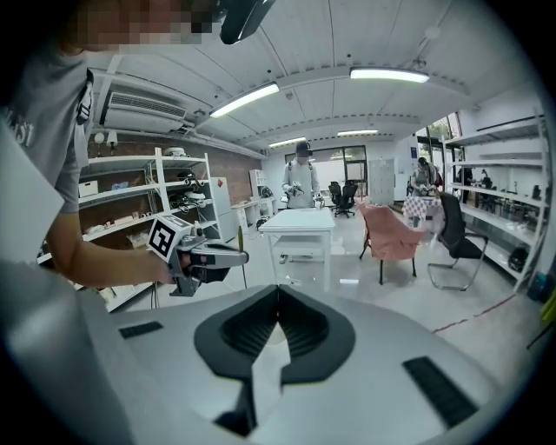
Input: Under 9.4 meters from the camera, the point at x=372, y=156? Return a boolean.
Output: true
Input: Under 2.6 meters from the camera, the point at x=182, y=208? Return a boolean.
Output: true
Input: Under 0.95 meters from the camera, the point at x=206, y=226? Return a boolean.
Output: false
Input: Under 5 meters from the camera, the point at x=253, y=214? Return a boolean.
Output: true
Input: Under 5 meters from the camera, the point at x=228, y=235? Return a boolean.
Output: true
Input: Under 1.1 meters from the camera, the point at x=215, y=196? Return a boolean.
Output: false
